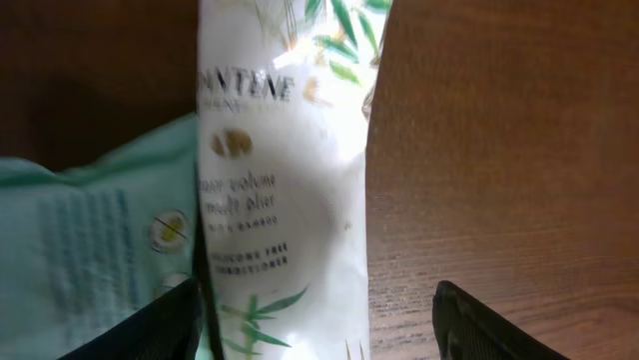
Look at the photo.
In this image, point (365, 321) is behind point (99, 225) by roughly 1.3 inches.
The real-world distance between point (434, 72) and point (99, 225) is approximately 5.7 inches.
The estimated depth of point (187, 99) from the camera is 4.7 inches.
Point (434, 72) appears at a camera distance of 6.0 inches.
Measured from the camera, point (25, 70) is 4.0 inches away.
